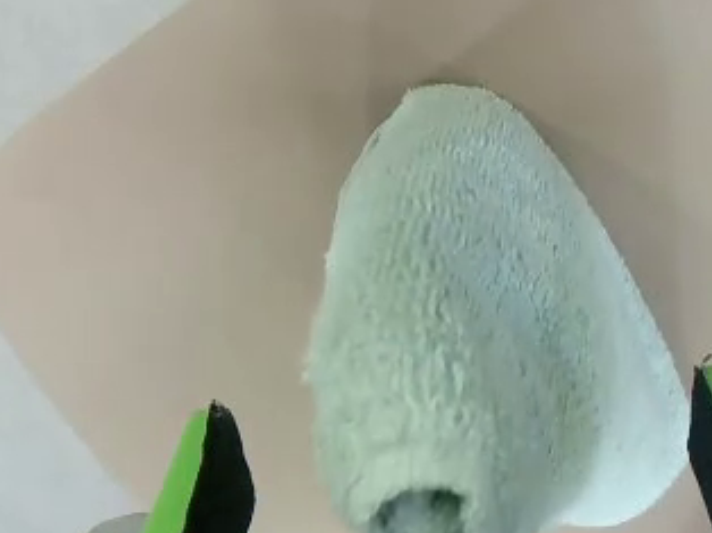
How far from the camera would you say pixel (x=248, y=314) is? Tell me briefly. Pixel (x=248, y=314) sits 13.4 inches from the camera.
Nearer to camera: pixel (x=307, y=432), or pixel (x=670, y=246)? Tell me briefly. Pixel (x=307, y=432) and pixel (x=670, y=246) differ in depth, and the closer of them is pixel (x=670, y=246).
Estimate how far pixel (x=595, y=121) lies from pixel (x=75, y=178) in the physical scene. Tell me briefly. In the real scene, pixel (x=75, y=178) and pixel (x=595, y=121) are separated by 8.2 inches, point to point.
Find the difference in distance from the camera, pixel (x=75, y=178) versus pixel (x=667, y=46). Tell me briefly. The camera's distance to pixel (x=75, y=178) is greater than its distance to pixel (x=667, y=46) by 2.9 inches.
